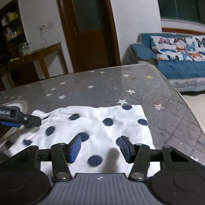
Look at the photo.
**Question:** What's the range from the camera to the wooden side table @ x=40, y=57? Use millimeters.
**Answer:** About 1416 mm.

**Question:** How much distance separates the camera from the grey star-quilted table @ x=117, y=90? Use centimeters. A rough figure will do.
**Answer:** It's about 37 cm away.

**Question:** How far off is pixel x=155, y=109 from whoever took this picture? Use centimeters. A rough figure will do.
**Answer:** 27 cm from the camera.

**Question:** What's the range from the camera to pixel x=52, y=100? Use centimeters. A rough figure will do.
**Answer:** Close to 39 cm.

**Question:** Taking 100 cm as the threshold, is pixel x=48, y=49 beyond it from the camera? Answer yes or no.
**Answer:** yes

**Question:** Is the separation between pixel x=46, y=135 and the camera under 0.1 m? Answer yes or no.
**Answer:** no

